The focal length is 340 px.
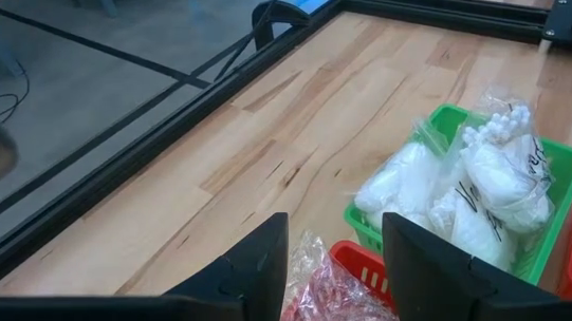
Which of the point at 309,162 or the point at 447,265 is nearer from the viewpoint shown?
the point at 447,265

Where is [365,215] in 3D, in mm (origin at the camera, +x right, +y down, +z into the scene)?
(51, 36, 217)

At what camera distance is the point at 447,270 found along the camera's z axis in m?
0.065

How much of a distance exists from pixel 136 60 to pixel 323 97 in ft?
7.682

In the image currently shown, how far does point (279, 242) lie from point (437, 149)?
0.198 metres

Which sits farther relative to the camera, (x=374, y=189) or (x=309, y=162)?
(x=309, y=162)

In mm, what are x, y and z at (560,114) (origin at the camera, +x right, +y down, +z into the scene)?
(290, -49, 340)

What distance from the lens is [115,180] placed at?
0.352 m

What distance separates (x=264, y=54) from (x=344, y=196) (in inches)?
10.46

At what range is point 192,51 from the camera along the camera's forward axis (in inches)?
95.64

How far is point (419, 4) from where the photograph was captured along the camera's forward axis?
1.773 feet

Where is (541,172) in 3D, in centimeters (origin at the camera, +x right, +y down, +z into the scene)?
(16.7, 0.8, 21.1)

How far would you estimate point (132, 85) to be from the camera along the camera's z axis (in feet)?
7.288

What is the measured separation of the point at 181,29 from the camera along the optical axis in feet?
8.857

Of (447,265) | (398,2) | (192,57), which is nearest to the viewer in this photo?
(447,265)

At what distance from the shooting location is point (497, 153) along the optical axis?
19.4 centimetres

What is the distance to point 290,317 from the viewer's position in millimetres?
171

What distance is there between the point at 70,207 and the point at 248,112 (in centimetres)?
20.5

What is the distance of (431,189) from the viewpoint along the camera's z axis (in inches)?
8.47

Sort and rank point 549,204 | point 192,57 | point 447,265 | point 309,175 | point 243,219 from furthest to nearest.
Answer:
point 192,57
point 309,175
point 243,219
point 549,204
point 447,265

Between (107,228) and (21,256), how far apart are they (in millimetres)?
69

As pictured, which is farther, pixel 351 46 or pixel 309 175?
pixel 351 46

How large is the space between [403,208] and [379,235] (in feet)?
0.078
